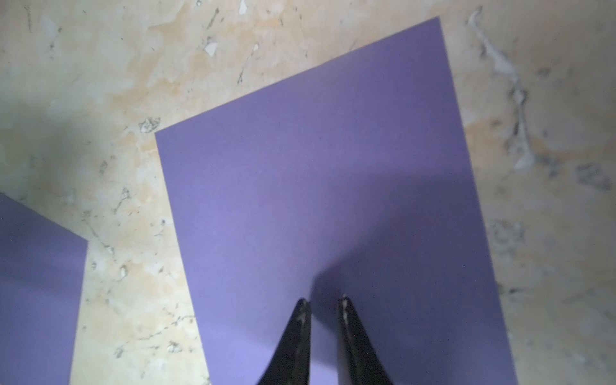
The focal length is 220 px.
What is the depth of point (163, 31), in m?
0.108
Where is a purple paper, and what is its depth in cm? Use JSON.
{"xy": [319, 177], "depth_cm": 9.3}
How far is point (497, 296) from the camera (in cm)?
8.0
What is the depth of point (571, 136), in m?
0.073
